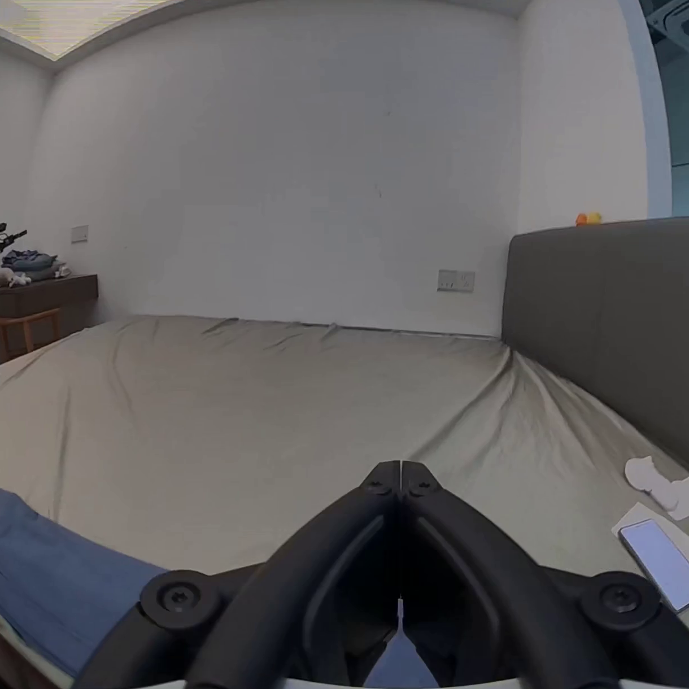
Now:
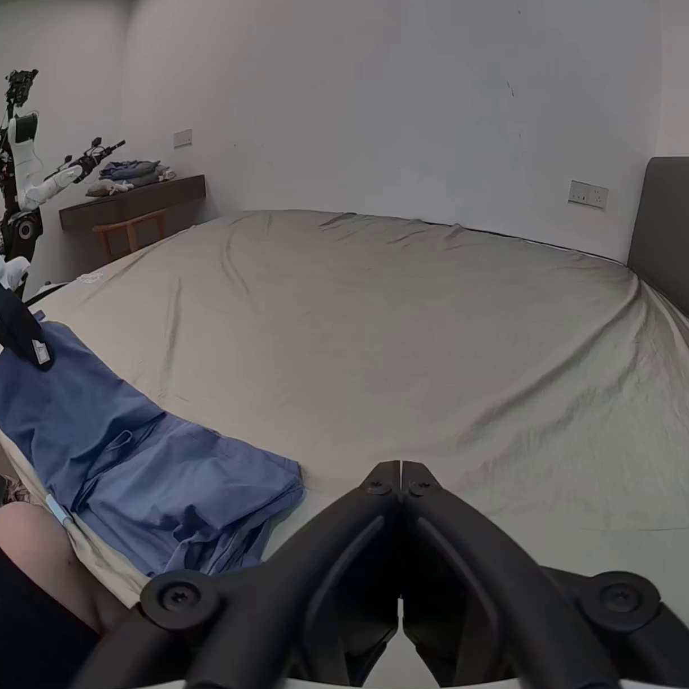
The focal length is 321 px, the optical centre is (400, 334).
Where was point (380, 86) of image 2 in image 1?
[259, 192]
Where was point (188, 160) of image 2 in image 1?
[83, 258]
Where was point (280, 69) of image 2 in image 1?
[171, 171]
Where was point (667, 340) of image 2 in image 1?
[535, 404]
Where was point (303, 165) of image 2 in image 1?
[188, 270]
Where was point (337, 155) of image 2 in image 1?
[219, 260]
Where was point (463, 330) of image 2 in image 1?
[326, 432]
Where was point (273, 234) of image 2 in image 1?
[157, 342]
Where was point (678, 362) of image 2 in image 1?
[546, 423]
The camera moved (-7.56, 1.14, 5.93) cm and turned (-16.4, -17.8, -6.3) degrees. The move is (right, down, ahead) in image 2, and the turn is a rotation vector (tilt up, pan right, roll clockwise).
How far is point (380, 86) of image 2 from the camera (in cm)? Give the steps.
In image 1: (259, 192)
Lens distortion: too large to triangulate
Estimated depth ~ 112.6 cm
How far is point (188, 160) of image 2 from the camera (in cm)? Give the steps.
In image 1: (83, 258)
Lens distortion: too large to triangulate
Estimated depth ~ 147.5 cm
